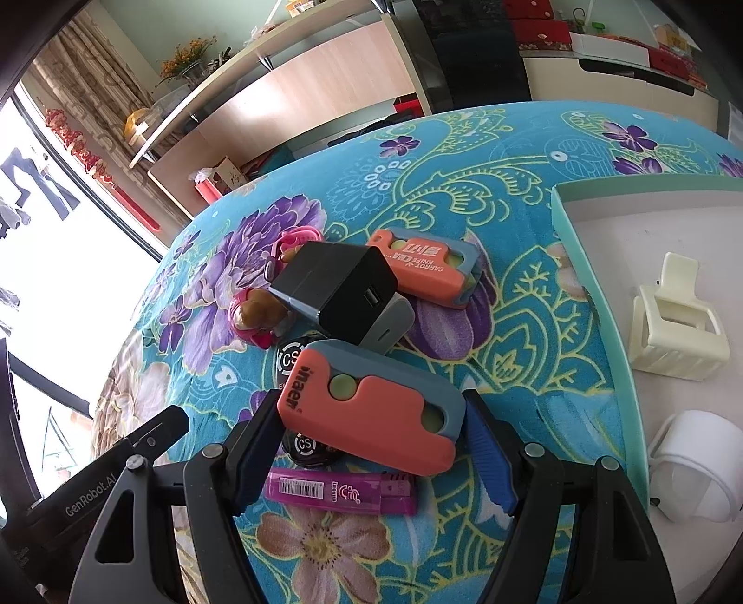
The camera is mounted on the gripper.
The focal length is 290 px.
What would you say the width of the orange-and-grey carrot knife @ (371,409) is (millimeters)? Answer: Looks like 40mm.
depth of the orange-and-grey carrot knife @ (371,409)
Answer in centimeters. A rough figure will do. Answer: About 10cm.
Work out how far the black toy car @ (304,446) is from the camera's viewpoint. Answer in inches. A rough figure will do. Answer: Close to 5in.
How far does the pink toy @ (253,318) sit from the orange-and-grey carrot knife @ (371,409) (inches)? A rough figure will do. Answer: Roughly 4in.
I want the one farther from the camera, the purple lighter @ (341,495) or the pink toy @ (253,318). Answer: The pink toy is more distant.
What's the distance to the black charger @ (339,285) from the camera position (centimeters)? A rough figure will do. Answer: That's 11cm.
